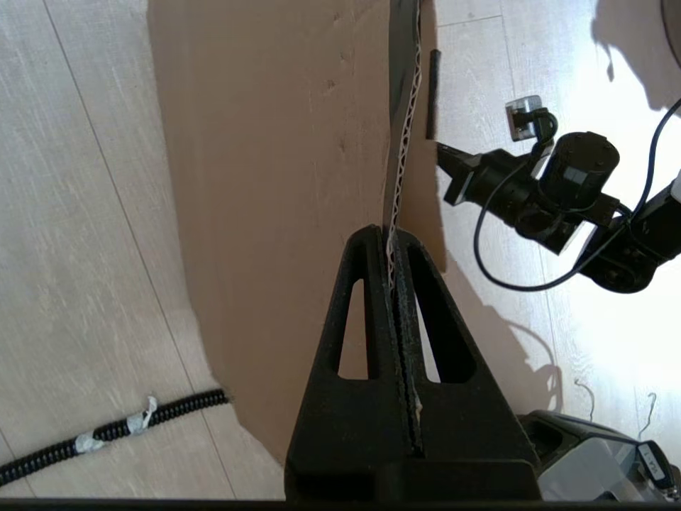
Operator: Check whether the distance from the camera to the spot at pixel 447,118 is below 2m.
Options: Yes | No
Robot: Yes
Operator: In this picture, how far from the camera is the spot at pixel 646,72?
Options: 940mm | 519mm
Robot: 940mm
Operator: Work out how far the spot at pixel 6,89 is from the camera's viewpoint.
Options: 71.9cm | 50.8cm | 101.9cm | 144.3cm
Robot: 50.8cm
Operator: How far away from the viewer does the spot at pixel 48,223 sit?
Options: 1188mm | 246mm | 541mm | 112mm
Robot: 541mm
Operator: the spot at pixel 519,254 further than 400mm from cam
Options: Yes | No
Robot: Yes
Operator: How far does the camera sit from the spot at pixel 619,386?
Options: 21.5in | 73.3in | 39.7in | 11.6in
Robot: 39.7in
